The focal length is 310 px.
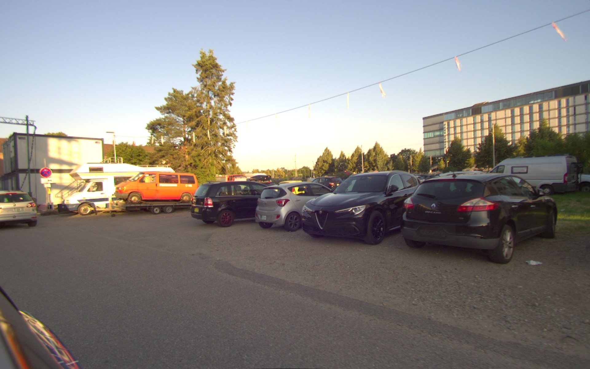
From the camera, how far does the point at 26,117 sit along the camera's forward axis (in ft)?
73.7

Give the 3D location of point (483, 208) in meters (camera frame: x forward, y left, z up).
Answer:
(4.66, -2.94, -0.37)

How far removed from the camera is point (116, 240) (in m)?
9.12

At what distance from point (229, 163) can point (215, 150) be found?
8.46ft

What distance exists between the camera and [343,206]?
6543 millimetres

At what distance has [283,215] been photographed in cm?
925

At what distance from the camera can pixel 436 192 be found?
207 inches

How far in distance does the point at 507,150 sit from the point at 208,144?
227 ft

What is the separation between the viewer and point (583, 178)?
64.3 feet

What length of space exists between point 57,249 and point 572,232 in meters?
12.4

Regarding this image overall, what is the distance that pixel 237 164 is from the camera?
44638 mm

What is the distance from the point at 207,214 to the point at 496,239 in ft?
27.9

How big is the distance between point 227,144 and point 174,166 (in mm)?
9801

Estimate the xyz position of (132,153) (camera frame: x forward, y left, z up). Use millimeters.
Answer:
(64160, 33035, 6146)

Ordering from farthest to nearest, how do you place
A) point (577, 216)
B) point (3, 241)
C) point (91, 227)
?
1. point (91, 227)
2. point (3, 241)
3. point (577, 216)

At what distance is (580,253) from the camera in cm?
534

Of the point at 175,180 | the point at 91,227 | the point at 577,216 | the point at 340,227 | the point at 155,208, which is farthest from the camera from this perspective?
the point at 175,180

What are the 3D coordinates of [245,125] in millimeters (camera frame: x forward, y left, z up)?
(14241, 2062, 2618)

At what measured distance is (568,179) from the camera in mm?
17970

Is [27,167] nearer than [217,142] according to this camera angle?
Yes

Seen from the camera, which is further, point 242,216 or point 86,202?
point 86,202

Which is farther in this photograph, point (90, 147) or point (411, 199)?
point (90, 147)

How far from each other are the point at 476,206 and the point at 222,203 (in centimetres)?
816
